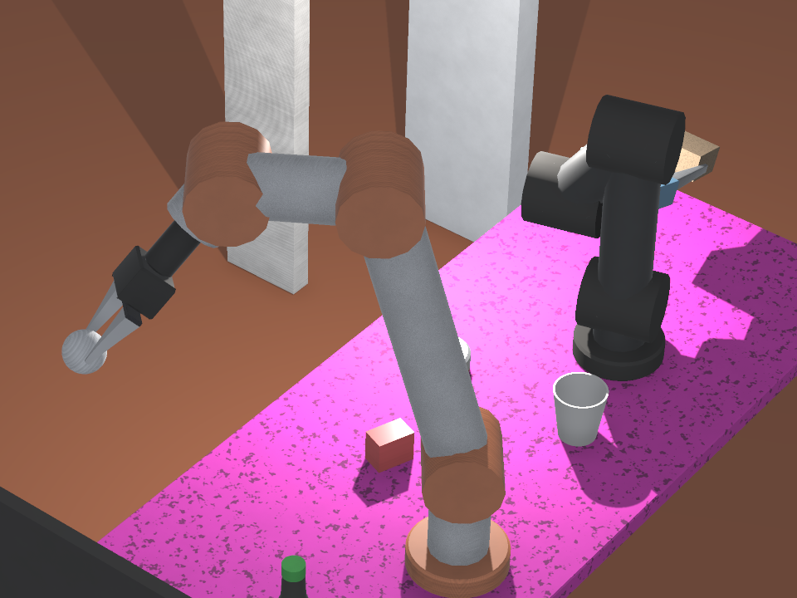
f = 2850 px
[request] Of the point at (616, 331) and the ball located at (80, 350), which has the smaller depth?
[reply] The ball located at (80, 350)
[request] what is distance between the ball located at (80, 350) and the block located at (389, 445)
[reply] 0.56 meters
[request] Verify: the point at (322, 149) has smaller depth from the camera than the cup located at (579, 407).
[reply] No
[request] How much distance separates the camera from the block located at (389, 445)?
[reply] 3.94 meters
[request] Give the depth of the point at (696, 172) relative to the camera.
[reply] 4.25 meters
